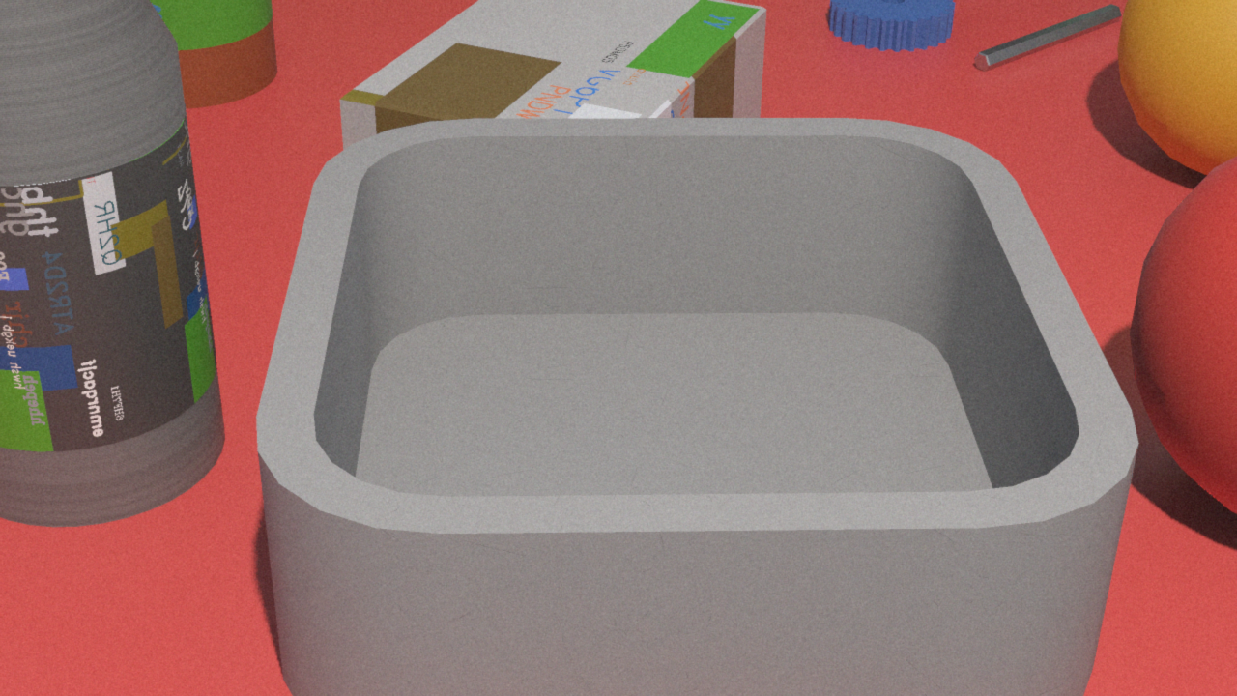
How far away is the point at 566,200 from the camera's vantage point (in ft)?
1.088

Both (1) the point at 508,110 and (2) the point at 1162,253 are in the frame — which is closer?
(2) the point at 1162,253

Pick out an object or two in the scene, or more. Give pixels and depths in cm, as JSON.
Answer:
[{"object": "gear", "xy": [892, 22], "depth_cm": 46.5}]

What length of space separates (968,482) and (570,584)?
9.6 centimetres

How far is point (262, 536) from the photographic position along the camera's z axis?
289 mm

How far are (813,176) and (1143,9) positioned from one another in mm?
104

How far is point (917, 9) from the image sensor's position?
0.471 m

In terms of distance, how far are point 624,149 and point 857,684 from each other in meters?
0.123

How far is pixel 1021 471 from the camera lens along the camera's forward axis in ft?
0.917

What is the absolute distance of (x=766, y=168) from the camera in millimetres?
330

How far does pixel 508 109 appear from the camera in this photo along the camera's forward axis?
361 mm

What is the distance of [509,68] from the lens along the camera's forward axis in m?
0.379

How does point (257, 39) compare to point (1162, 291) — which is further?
point (257, 39)

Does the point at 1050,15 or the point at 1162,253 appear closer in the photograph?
the point at 1162,253

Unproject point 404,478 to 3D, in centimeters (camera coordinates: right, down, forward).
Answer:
(-3.6, 2.2, 29.8)

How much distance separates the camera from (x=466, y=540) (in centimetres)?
22.5

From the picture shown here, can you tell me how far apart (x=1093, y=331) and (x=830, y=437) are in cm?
7.0

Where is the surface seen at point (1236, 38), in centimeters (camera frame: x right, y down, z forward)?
(12.7, -6.4, 36.7)
